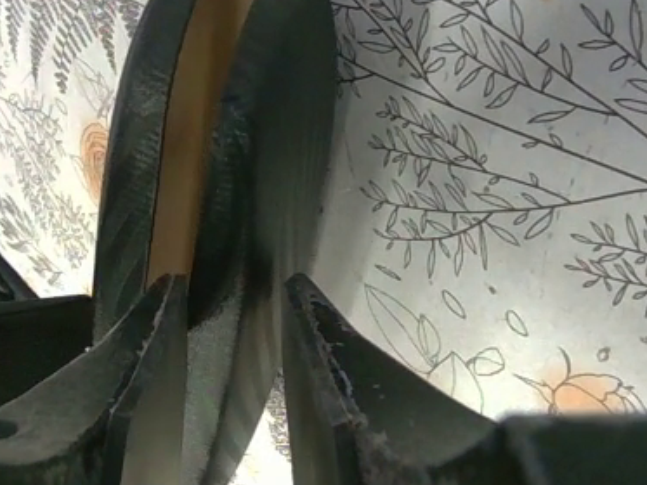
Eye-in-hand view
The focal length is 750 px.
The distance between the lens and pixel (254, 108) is 12.7 centimetres.
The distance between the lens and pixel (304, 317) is 11.5 centimetres.
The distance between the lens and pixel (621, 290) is 14.3 centimetres.
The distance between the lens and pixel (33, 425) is 7.3 centimetres.
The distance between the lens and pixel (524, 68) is 13.8 centimetres.
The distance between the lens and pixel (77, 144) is 28.1 centimetres.
